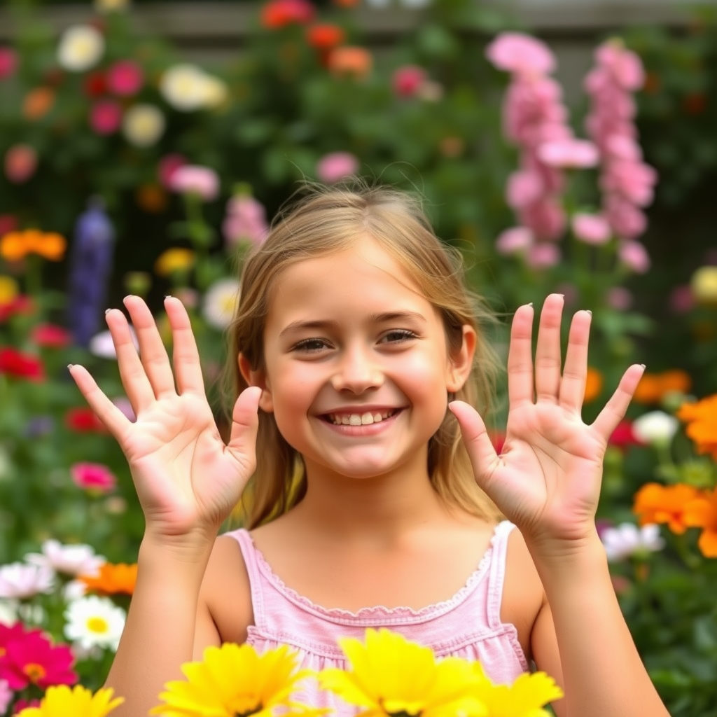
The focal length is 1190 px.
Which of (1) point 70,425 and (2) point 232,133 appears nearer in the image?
(1) point 70,425

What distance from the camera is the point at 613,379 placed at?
2.89m

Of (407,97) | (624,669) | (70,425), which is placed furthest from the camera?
(407,97)

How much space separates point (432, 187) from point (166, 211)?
3.42 feet

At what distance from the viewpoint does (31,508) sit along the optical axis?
248cm

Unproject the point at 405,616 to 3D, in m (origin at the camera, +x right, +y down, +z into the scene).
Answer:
(0.06, 0.31, 1.42)

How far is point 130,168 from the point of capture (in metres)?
3.89

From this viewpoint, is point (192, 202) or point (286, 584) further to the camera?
point (192, 202)

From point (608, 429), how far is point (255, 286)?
497mm

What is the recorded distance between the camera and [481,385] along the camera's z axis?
1729 millimetres

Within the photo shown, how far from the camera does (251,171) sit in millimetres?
3809

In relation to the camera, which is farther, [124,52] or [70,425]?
[124,52]

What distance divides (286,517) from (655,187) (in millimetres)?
2498

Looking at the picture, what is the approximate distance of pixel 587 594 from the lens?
4.03 ft

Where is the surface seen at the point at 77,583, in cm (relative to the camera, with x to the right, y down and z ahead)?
(-45, 36, 192)

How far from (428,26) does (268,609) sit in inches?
106

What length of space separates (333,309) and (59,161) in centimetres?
271

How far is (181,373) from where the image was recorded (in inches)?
53.9

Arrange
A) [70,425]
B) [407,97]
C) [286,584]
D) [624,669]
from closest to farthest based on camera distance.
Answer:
[624,669] < [286,584] < [70,425] < [407,97]

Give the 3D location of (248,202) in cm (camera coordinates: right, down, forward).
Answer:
(-28, -40, 310)

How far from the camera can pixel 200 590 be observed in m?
1.46

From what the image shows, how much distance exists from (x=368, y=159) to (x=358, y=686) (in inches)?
113

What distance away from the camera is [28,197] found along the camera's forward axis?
3986 mm
